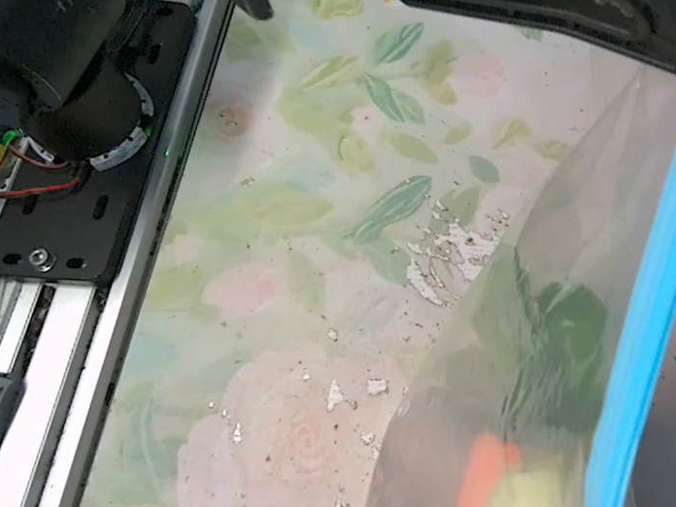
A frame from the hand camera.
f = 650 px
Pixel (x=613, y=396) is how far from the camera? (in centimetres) roughly 8.3 cm
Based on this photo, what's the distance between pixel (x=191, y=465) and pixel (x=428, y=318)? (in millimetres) roughly 149 mm
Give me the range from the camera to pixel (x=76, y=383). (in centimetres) roughly 47.4 cm
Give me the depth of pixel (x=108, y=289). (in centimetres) roughly 48.5 cm
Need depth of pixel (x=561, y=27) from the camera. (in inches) roughly 5.0 in
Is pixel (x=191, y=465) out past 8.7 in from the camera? yes
